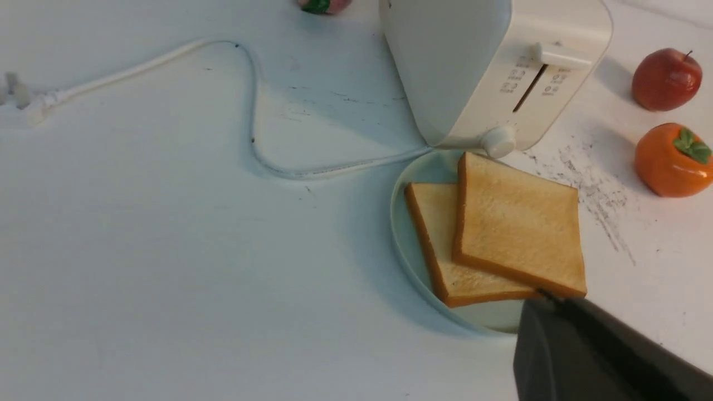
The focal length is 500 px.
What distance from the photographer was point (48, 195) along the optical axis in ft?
1.156

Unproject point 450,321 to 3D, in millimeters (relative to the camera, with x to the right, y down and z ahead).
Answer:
(72, 91, 397)

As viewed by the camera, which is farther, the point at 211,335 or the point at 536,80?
the point at 536,80

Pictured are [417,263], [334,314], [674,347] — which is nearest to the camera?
[334,314]

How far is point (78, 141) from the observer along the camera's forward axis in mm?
387

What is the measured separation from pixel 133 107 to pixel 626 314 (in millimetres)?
476

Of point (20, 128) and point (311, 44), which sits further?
point (311, 44)

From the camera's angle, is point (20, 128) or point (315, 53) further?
point (315, 53)

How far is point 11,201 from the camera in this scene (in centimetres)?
34.2

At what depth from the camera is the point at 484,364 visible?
385 millimetres

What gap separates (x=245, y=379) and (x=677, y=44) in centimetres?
94.9

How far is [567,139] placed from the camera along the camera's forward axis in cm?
60.6

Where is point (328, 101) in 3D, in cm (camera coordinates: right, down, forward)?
(-3.2, -10.6, 50.6)

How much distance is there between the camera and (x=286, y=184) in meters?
0.426

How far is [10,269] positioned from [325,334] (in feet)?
0.672

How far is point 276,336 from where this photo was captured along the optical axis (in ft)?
1.129

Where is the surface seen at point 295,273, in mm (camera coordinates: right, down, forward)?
(-48, 50, 378)

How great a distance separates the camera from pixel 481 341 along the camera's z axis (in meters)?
0.397

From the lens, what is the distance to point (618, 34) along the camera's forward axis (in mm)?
838

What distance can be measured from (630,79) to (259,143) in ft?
1.961

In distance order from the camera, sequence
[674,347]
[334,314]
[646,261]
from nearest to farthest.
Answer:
[334,314], [674,347], [646,261]

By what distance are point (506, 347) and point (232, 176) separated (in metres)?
0.260

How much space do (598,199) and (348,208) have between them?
11.82 inches
